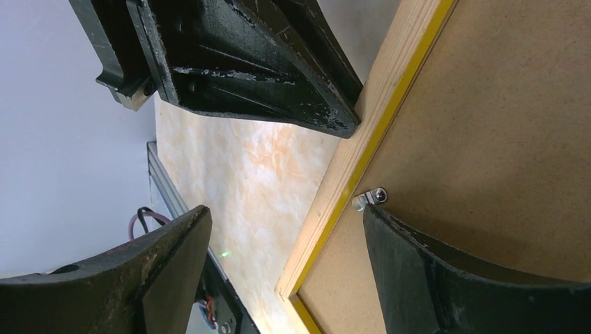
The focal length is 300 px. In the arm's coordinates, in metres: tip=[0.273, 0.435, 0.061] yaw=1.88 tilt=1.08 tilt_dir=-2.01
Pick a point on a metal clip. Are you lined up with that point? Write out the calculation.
Metal clip: at (376, 196)
Spot straight below the gripper: (326, 200)
Error right in the picture: about 0.028 m
Error up in the picture: about 0.009 m
Picture right, in the arm's axes = (cos(yaw), sin(yaw)) = (cos(1.88), sin(1.88)) = (-0.304, 0.953)
Picture up, in the arm's axes = (-sin(yaw), cos(yaw)) = (-0.953, -0.304)
Move = error right * picture right + error up * picture up = 0.028 * (-0.304, 0.953) + 0.009 * (-0.953, -0.304) = (-0.017, 0.024) m
Target = tip + move = (0.273, 0.435) + (-0.017, 0.024) = (0.256, 0.459) m
Length of the move = sqrt((-0.017)^2 + 0.024^2) = 0.029 m
Lined up (within 0.02 m)? 0.029 >= 0.02, so no
